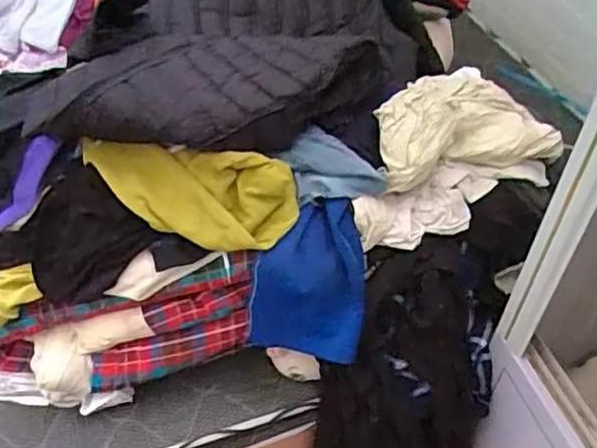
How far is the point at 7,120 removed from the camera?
1.036 meters

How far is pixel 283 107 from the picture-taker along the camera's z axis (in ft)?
3.148

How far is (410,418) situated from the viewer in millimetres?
1132

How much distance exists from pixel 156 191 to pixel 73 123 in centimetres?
16.3

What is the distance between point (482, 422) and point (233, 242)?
58.5cm

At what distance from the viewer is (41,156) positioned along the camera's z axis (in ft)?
3.329

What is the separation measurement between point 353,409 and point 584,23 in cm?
131.9

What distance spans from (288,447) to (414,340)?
0.307 m

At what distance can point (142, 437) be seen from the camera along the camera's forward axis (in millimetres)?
1061

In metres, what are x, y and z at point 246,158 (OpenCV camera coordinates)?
(-0.076, -0.096, 0.941)

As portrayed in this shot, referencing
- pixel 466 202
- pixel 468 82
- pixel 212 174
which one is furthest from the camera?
pixel 468 82

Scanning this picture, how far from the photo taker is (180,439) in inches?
41.83

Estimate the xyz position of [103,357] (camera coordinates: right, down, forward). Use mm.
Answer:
(-312, 214, 1033)

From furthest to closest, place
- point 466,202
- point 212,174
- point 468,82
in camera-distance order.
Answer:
point 468,82 > point 466,202 > point 212,174

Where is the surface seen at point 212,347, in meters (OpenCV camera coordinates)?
(-0.141, 0.202, 1.053)

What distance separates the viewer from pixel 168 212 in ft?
3.047

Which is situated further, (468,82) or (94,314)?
(468,82)

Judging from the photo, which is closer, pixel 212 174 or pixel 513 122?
pixel 212 174

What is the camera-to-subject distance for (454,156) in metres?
1.127

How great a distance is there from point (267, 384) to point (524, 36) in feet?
4.312

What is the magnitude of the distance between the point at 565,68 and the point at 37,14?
1.466 m

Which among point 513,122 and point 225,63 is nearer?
point 225,63

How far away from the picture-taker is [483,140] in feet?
3.676
